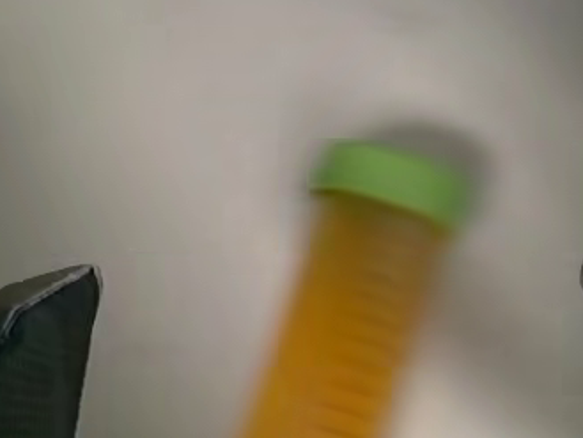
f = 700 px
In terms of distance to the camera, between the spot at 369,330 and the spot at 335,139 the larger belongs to the spot at 335,139.
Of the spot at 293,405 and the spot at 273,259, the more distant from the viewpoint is the spot at 273,259.
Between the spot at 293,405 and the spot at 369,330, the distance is 2.2 cm.
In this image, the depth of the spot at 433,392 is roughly 15.7 cm.
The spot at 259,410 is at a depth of 14.7 cm.
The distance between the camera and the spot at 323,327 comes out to 14.6 cm.
